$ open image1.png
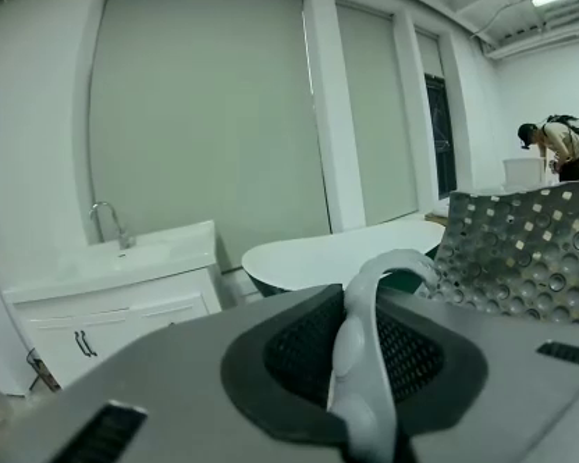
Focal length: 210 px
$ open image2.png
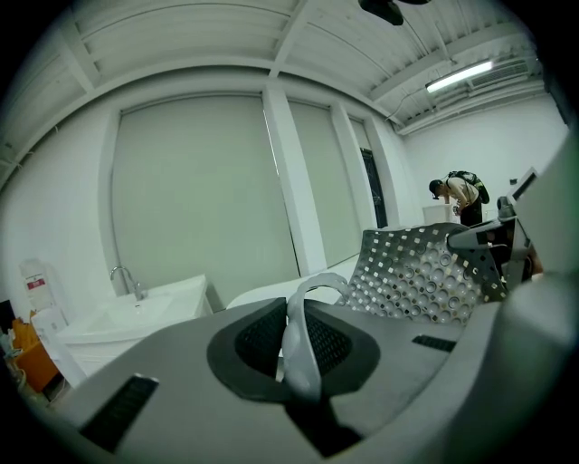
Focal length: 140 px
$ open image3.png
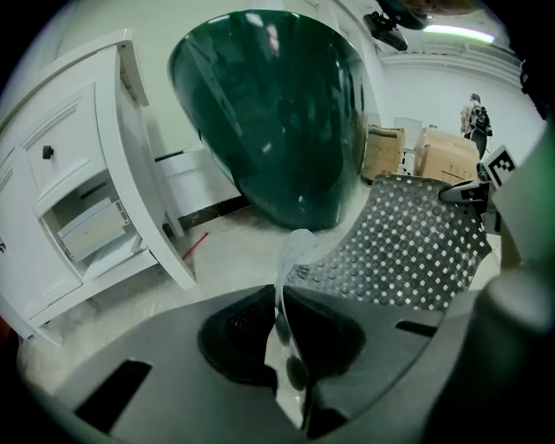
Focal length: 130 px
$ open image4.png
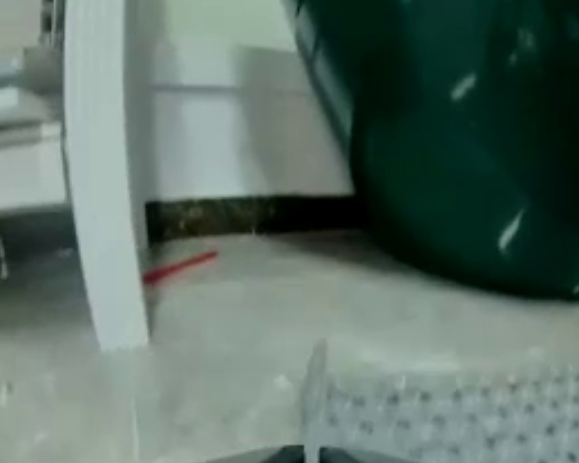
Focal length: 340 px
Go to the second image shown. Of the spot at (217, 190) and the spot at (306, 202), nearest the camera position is the spot at (217, 190).
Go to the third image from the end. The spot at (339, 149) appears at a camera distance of 1647 mm.
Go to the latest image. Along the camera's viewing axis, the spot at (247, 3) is 916 mm out.
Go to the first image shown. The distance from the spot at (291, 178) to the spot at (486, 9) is 3375 mm.
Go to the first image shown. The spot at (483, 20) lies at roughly 1118 mm from the camera.
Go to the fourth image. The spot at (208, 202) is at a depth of 774 mm.
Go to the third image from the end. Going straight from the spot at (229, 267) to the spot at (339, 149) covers 1940 mm.
